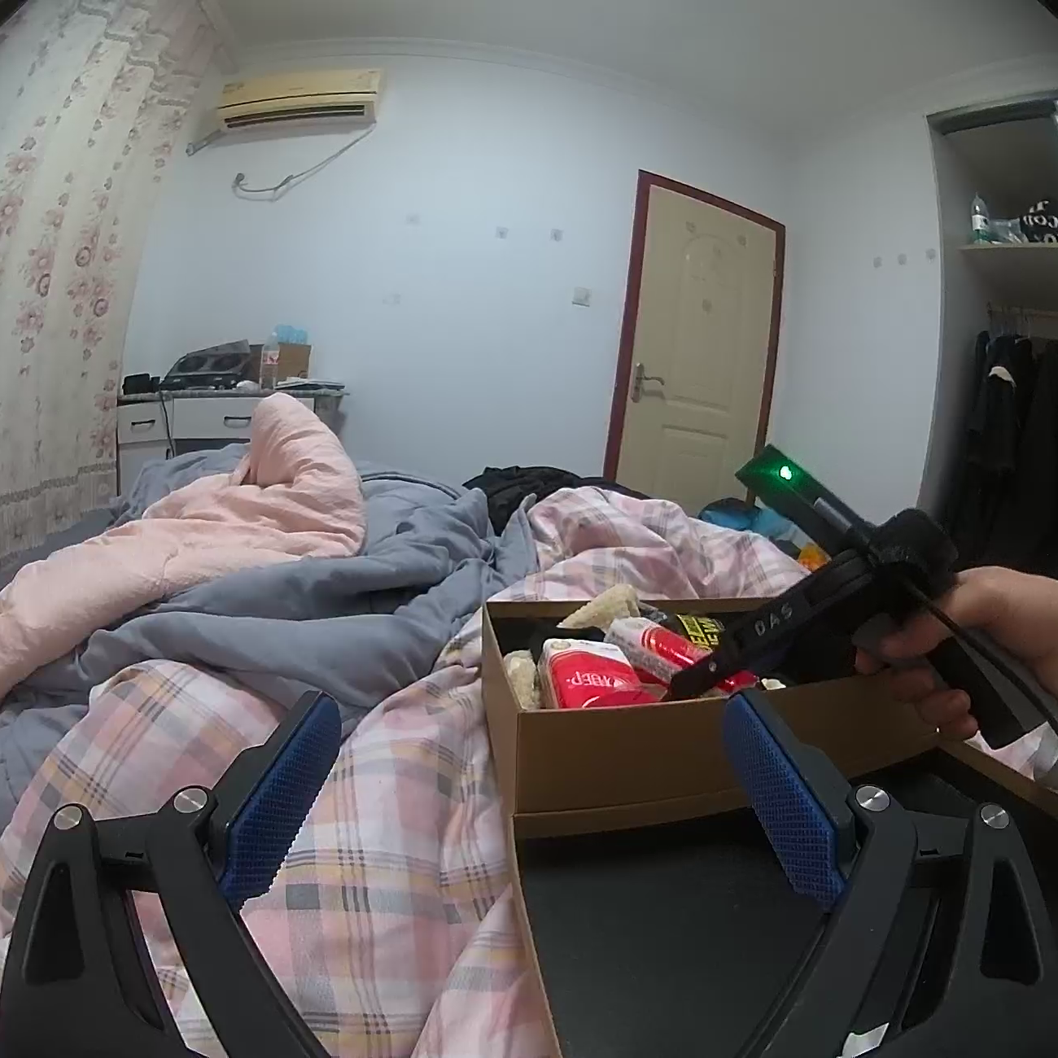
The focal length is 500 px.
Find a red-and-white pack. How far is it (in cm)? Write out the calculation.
Position in the image: (587, 674)
Edges: (542, 673), (636, 673)
Size in pixels = 636 - 542 = 94 px
Physical size ~ 5.3 cm
Depth = focal length * physical size / size in pixels = 500 * 5.3 / 94 = 28.2 cm
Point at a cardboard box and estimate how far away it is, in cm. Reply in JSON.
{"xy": [663, 920], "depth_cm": 16.7}
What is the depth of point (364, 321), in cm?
188.6
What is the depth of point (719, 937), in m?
0.15
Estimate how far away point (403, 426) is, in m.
2.07
